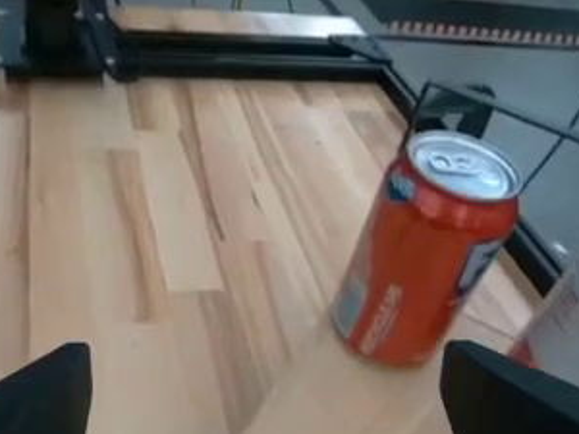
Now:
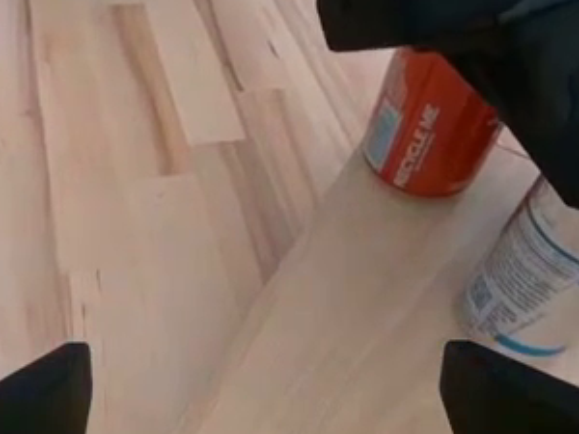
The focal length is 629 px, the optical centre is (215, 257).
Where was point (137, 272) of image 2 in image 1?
[107, 422]
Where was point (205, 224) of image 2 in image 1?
[178, 374]
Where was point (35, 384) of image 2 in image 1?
on the gripper
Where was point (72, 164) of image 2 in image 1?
[53, 305]
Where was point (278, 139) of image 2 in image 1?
[255, 290]
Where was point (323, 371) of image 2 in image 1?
out of view
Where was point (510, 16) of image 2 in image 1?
moved
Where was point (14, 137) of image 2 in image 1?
[0, 275]
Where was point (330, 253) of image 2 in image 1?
[296, 418]
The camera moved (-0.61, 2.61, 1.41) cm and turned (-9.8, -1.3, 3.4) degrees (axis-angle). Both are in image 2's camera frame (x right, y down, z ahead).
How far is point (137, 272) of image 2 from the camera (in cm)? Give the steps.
Match in image 1: (107, 422)
Lens distortion: small
Corrected for the turn = (107, 422) rotated by (9.8, 1.3, -3.4) degrees = (131, 316)
Shift in y = 316 - 272 = 44 px
Pixels from centre = 316 - 257 = 59 px
Depth = (focal length · move down - pixels from centre · move ahead) / shift = (629 · 2.61 - 59 · 1.41) / 44 = (1641.69 - 83.19) / 44 = 1558.5 / 44 = 35.4 cm
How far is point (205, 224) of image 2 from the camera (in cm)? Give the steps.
Match in image 1: (178, 374)
Lens distortion: small
Corrected for the turn = (178, 374) rotated by (9.8, 1.3, -3.4) degrees = (197, 267)
Shift in y = 267 - 224 = 43 px
Pixels from centre = 267 - 257 = 10 px
Depth = (focal length · move down - pixels from centre · move ahead) / shift = (629 · 2.61 - 10 · 1.41) / 43 = (1641.69 - 14.1) / 43 = 1627.59 / 43 = 37.9 cm
